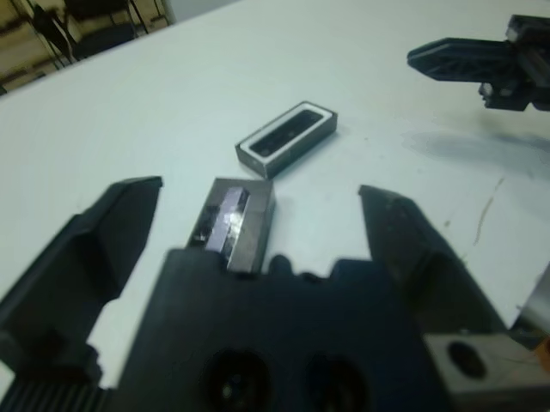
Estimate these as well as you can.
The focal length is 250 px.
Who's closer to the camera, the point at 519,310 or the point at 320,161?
the point at 519,310
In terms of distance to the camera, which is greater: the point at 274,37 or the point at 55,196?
the point at 274,37
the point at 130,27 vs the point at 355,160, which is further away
the point at 130,27
